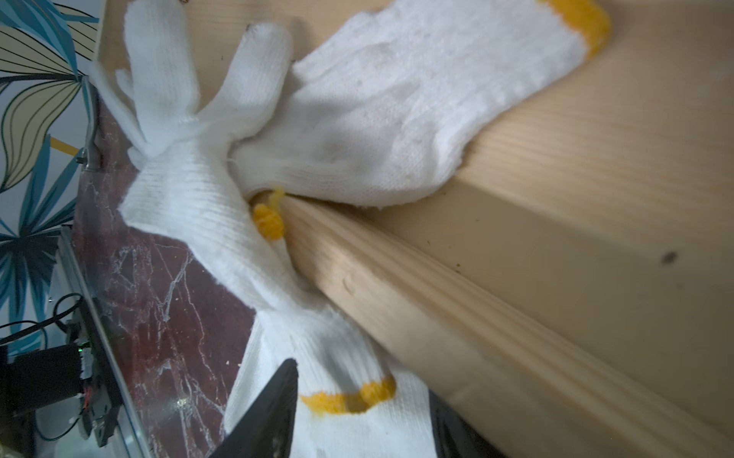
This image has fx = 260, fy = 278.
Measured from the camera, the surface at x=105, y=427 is 0.304 m away.
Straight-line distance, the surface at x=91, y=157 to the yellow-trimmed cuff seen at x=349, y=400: 0.494 m.
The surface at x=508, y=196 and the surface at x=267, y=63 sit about 0.125 m from each other.
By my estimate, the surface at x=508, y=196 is 0.091 m from the camera.
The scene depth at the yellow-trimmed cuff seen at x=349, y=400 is 0.095 m.
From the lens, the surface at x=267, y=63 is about 0.129 m away.
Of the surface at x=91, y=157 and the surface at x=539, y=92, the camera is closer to the surface at x=539, y=92.
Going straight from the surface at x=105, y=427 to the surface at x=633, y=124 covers 0.510 m.
